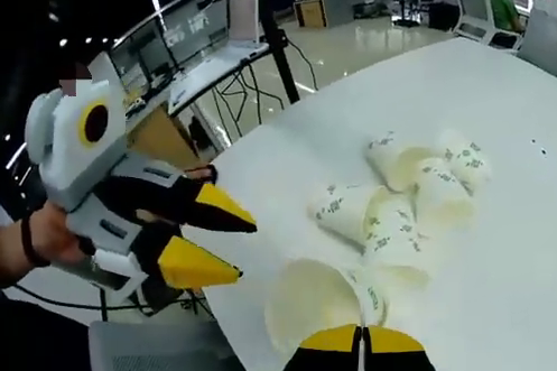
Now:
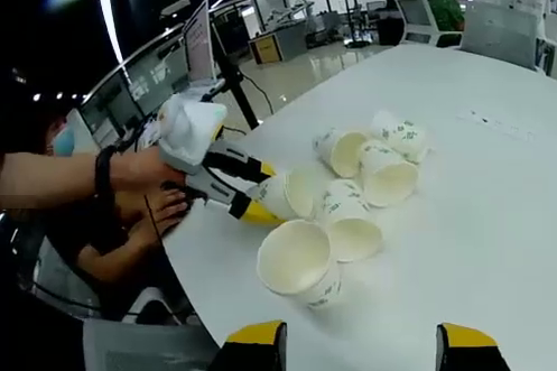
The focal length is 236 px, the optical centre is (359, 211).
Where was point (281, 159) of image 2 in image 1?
[327, 150]
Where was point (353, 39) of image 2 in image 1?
[402, 17]
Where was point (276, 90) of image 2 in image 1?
[317, 55]
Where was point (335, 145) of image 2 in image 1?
[394, 157]
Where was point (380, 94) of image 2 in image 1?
[438, 94]
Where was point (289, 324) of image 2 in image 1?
hidden
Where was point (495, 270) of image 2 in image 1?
[523, 326]
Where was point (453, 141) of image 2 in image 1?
[510, 172]
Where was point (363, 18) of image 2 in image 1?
out of view
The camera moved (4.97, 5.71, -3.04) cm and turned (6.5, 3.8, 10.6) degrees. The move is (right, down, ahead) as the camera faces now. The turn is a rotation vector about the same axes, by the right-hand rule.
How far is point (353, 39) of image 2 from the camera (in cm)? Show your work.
Match in image 1: (402, 17)
Lens distortion: too large to triangulate
Depth ~ 365.9 cm
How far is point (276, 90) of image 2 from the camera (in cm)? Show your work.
Match in image 1: (317, 55)
Lens distortion: too large to triangulate
Depth ~ 279.7 cm
